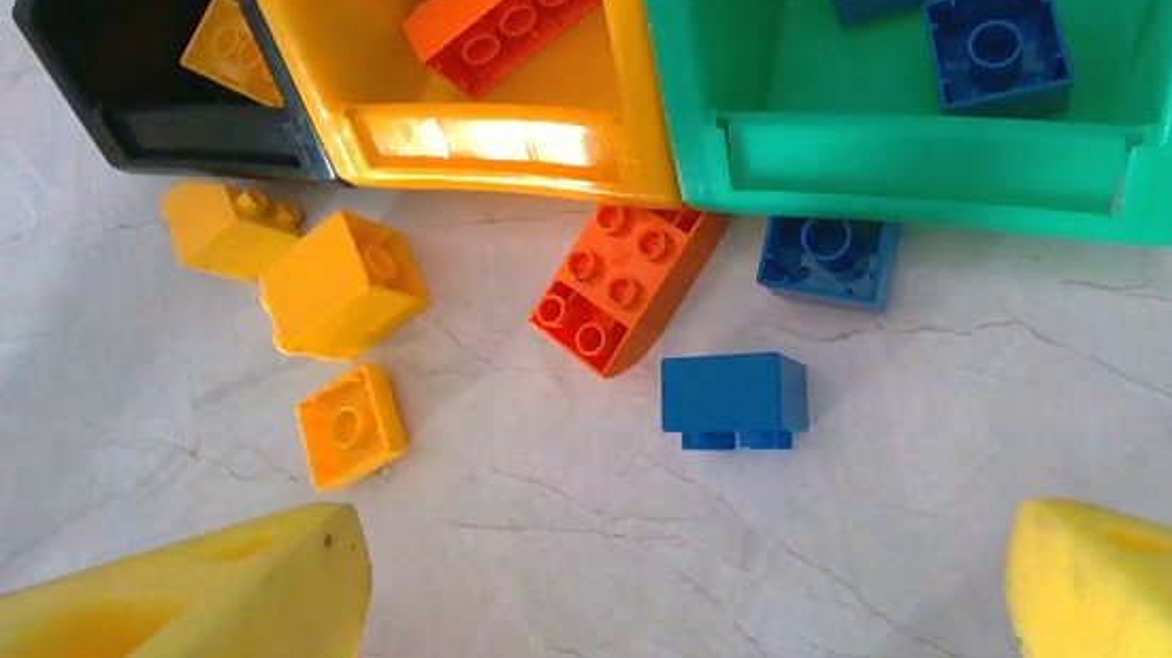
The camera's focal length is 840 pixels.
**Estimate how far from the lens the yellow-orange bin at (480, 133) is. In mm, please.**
242 millimetres

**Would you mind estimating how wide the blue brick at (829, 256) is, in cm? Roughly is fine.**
2 centimetres

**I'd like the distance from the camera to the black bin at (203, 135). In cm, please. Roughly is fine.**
30 centimetres

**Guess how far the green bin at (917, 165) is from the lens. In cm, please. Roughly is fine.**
20 centimetres

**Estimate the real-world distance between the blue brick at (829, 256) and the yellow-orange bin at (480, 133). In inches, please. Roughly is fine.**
4 inches

